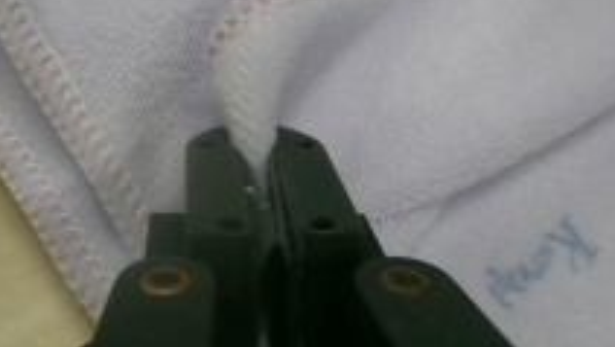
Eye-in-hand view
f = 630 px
Is pixel 374,202 less than 6.1 inches from the camera?
yes
how far away is pixel 604,313 from the camera in this shot
Tell me briefly.
Roughly 4.7 inches from the viewpoint.
camera to pixel 327,106 distance pls
Tell me briefly.
Roughly 4.8 inches.
What's the depth to pixel 7,225? Answer in a sentence.
That's 3.8 inches.
